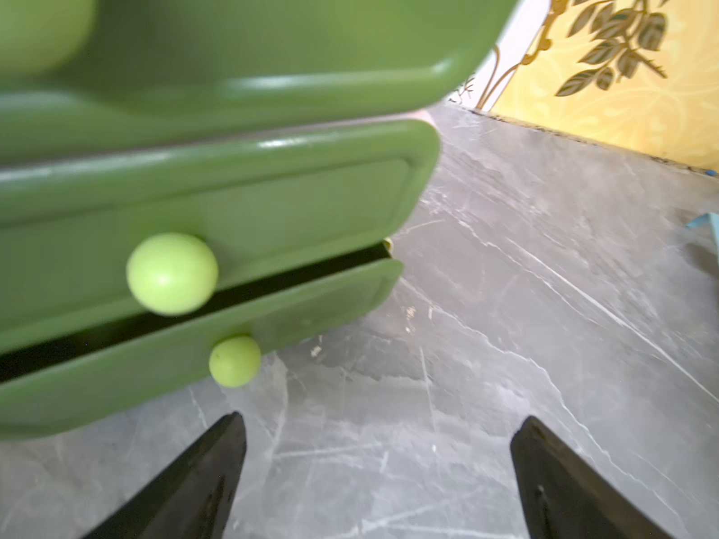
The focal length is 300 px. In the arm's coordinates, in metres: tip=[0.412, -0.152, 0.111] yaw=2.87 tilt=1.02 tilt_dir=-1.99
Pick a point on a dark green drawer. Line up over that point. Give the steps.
Dark green drawer: at (288, 199)
Spot straight below the gripper: (336, 441)
Offset right in the image: about -0.034 m
Offset up in the image: about 0.064 m
Image right, in the arm's axes = (cos(yaw), sin(yaw)) = (cos(2.87), sin(2.87)) = (-0.963, 0.268)
Image up, in the arm's axes = (-sin(yaw), cos(yaw)) = (-0.268, -0.963)
Move = offset right * image right + offset up * image up = -0.034 * (-0.963, 0.268) + 0.064 * (-0.268, -0.963) = (0.016, -0.071) m
New position = tip + move = (0.412, -0.152) + (0.016, -0.071) = (0.428, -0.223) m
Distance to move = sqrt(0.016^2 + (-0.071)^2) = 0.073 m
Lined up to begin with (within 0.02 m)? 0.073 >= 0.02, so no
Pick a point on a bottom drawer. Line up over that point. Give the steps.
Bottom drawer: at (39, 390)
Spot straight below the gripper: (336, 441)
Offset right in the image: about -0.119 m
Offset up in the image: about 0.015 m
Image right, in the arm's axes = (cos(yaw), sin(yaw)) = (cos(2.87), sin(2.87)) = (-0.963, 0.268)
Image up, in the arm's axes = (-sin(yaw), cos(yaw)) = (-0.268, -0.963)
Move = offset right * image right + offset up * image up = -0.119 * (-0.963, 0.268) + 0.015 * (-0.268, -0.963) = (0.111, -0.046) m
New position = tip + move = (0.412, -0.152) + (0.111, -0.046) = (0.523, -0.198) m
Distance to move = sqrt(0.111^2 + (-0.046)^2) = 0.120 m
Lined up to begin with (within 0.02 m)? 0.120 >= 0.02, so no
